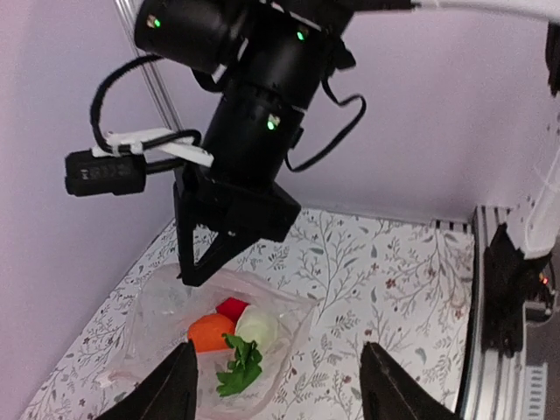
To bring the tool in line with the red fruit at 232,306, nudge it left.
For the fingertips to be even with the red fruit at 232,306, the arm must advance 0.269 m.
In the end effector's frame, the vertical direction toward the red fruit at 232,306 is down.
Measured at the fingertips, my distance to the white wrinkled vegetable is 0.307 m.
